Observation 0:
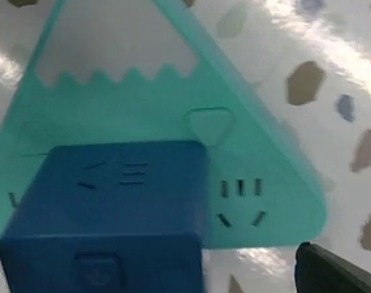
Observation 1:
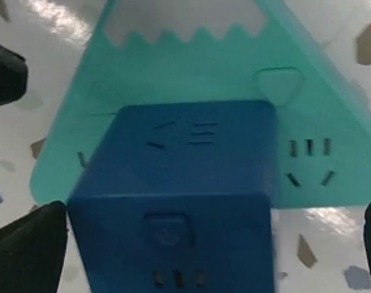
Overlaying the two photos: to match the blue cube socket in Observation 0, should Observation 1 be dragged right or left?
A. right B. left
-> B. left
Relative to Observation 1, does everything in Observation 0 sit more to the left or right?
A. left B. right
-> A. left
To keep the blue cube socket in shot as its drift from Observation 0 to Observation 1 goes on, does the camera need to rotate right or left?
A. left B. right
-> B. right
